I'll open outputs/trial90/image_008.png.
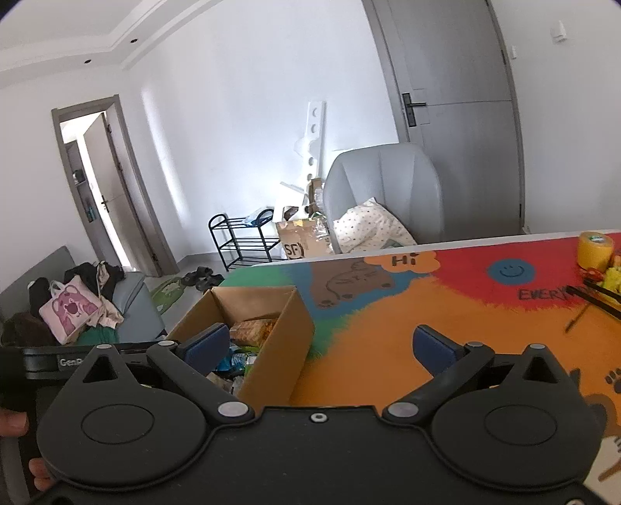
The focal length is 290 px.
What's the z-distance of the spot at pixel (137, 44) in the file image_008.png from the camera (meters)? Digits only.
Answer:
1.81
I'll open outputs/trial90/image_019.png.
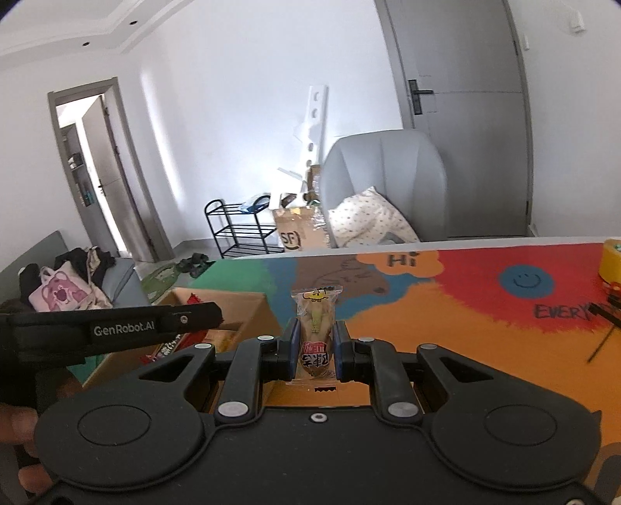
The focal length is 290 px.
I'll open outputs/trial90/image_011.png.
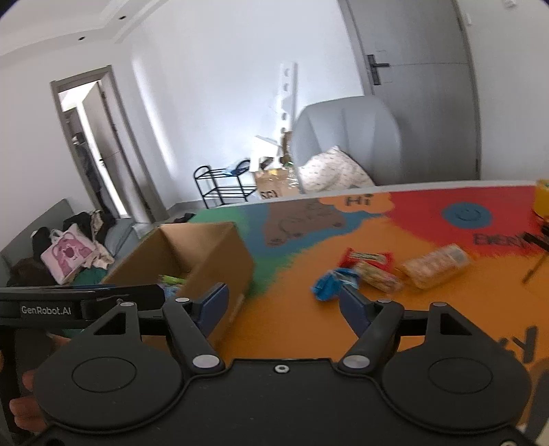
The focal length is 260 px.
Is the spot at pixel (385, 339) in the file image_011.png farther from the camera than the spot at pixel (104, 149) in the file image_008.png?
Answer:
No.
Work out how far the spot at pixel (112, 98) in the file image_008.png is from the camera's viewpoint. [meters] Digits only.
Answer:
2.05
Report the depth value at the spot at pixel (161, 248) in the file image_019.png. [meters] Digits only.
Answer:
2.80
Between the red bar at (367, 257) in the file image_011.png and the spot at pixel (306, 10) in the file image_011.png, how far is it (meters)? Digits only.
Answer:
1.97
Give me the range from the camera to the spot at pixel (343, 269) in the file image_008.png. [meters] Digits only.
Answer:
0.62
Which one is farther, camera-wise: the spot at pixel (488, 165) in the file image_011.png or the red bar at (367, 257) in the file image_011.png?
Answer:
spot at pixel (488, 165) in the file image_011.png
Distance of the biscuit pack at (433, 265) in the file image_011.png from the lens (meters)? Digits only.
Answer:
0.27
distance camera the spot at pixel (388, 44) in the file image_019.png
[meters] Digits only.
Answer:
1.44
